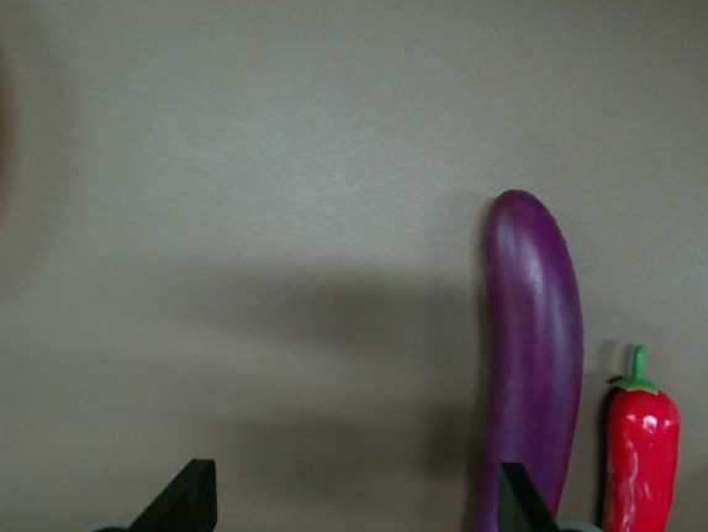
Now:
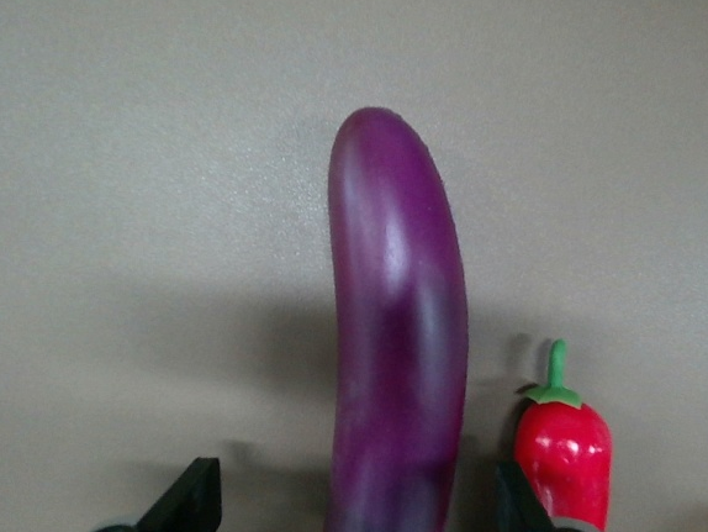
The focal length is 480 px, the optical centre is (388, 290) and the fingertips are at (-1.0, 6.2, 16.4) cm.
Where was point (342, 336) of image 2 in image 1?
[496, 346]
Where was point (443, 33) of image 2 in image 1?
[558, 121]
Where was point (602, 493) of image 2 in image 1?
[673, 452]
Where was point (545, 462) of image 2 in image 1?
[632, 432]
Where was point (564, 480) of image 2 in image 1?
[647, 444]
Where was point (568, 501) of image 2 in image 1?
[649, 459]
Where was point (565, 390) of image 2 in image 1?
[645, 381]
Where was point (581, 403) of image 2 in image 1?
[658, 390]
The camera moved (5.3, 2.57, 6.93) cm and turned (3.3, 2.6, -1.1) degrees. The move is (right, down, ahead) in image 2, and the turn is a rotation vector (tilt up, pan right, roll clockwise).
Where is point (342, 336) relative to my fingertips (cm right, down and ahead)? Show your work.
Same point in image 1: (496, 346)
Lens distortion: small
Corrected for the turn = (496, 346) rotated by (-3.3, -2.6, 1.1) degrees = (473, 375)
Shift in x = 473 − 342 = 131 px
Pixels from centre = 473 − 388 = 85 px
Depth = (focal length × move right − pixels from centre × move ahead) ÷ shift = (480 × 5.3 − 85 × 6.93) ÷ 131 = (2544 − 589.05) ÷ 131 = 1954.95 ÷ 131 = 14.9 cm
Right of the camera = (x − centre x) × depth ÷ focal length = (342 − 388) × 14.9 ÷ 480 = -1.4 cm
Down from the camera = (y − centre y) × depth ÷ focal length = (336 − 290) × 14.9 ÷ 480 = 1.4 cm
Offset = (right, down, depth) − fingertips = (-1.4, 1.4, 14.9) − (-1.0, 6.2, 16.4) = (-0.4, -4.8, -1.5) cm
Between the fingers? no
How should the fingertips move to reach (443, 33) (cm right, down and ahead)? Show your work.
Same point in image 1: (558, 121)
Lens distortion: small
Corrected for the turn = (558, 121) rotated by (-3.3, -2.6, 1.1) degrees = (534, 157)
Shift in y = 157 − 33 = 124 px
Pixels from centre = 157 − 290 = -133 px
Depth = (focal length × move down − pixels from centre × move ahead) ÷ shift = (480 × 2.57 − (-133) × 6.93) ÷ 124 = (1233.6 − (-921.69)) ÷ 124 = 2155.29 ÷ 124 = 17.4 cm
Right of the camera = (x − centre x) × depth ÷ focal length = (443 − 388) × 17.4 ÷ 480 = 2.0 cm
Down from the camera = (y − centre y) × depth ÷ focal length = (33 − 290) × 17.4 ÷ 480 = -9.3 cm
Offset = (right, down, depth) − fingertips = (2.0, -9.3, 17.4) − (-1.0, 6.2, 16.4) = (3.0, -15.5, 1.0) cm
Between the fingers? no
